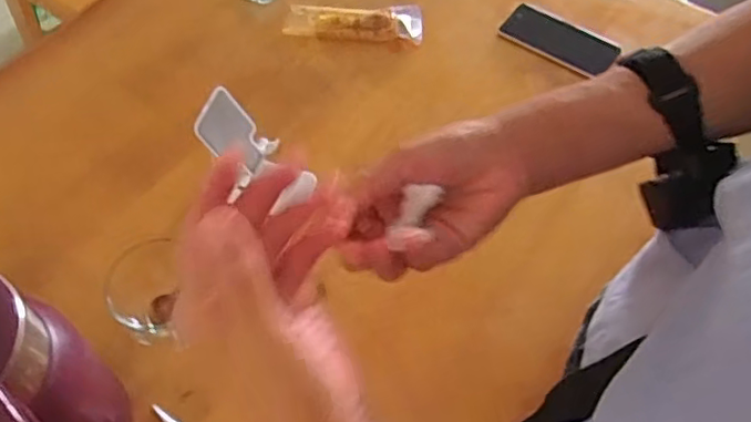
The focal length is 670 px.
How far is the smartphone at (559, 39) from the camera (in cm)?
92.1
